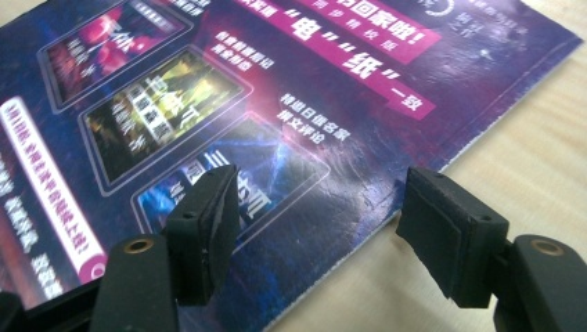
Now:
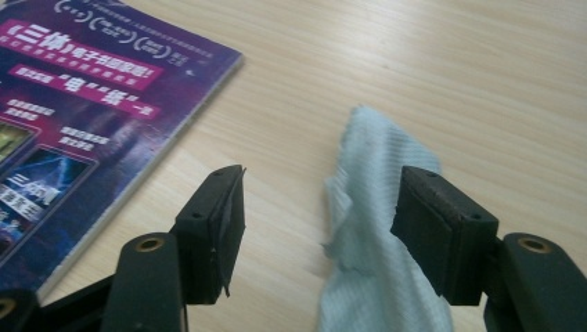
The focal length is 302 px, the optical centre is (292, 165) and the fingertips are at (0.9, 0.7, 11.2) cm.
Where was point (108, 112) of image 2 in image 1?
[352, 88]
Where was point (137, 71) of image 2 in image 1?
[400, 30]
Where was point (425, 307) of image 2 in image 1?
out of view
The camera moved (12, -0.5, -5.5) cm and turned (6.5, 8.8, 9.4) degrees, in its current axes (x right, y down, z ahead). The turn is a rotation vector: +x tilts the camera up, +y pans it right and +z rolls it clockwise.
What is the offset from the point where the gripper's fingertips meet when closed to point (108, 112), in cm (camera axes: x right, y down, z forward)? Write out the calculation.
Same point in image 1: (352, 88)
Lens distortion: small
Corrected for the turn = (352, 88) rotated by (-6.5, -8.8, -9.4) degrees = (294, 120)
Parallax in x = 294 - 108 = 186 px
Pixels from centre = 294 - 292 = 2 px
Depth = (focal length · move right - pixels from centre · move ahead) / parallax = (302 · 12 - 2 · (-5.5)) / 186 = (3624 - (-11)) / 186 = 3635 / 186 = 19.5 cm
Right of the camera = (x - centre x) · depth / focal length = (108 - 292) · 19.5 / 302 = -11.9 cm
Down from the camera = (y - centre y) · depth / focal length = (112 - 165) · 19.5 / 302 = -3.4 cm
From the fingertips = (right, down, depth) - fingertips = (-11.9, -3.4, 19.5) - (0.9, 0.7, 11.2) = (-12.8, -4.1, 8.3) cm
Would closing now pinch that exact spot? no
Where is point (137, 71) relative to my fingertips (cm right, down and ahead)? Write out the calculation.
Same point in image 1: (400, 30)
Lens distortion: small
Corrected for the turn = (400, 30) rotated by (-6.5, -8.8, -9.4) degrees = (328, 62)
Parallax in x = 328 - 137 = 191 px
Pixels from centre = 328 - 292 = 36 px
Depth = (focal length · move right - pixels from centre · move ahead) / parallax = (302 · 12 - 36 · (-5.5)) / 191 = (3624 - (-198)) / 191 = 3822 / 191 = 20.0 cm
Right of the camera ≈ -10.4 cm
Down from the camera ≈ -6.3 cm
From the fingertips = (right, down, depth) - fingertips = (-10.4, -6.3, 20.0) - (0.9, 0.7, 11.2) = (-11.3, -7.0, 8.8) cm
Would closing now pinch that exact spot? no
